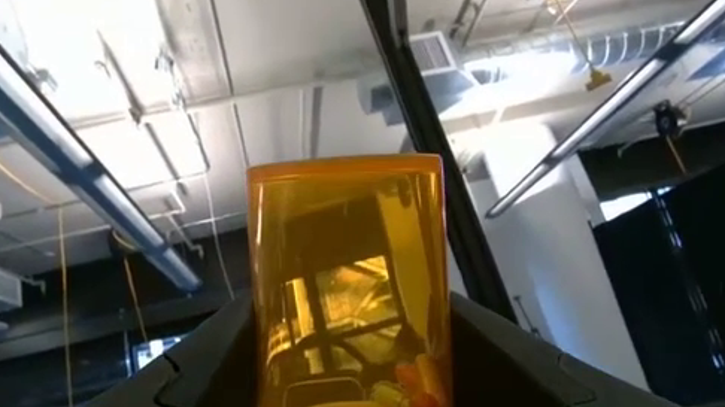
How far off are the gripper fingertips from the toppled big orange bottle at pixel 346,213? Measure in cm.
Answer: About 3.2 centimeters from the toppled big orange bottle at pixel 346,213.
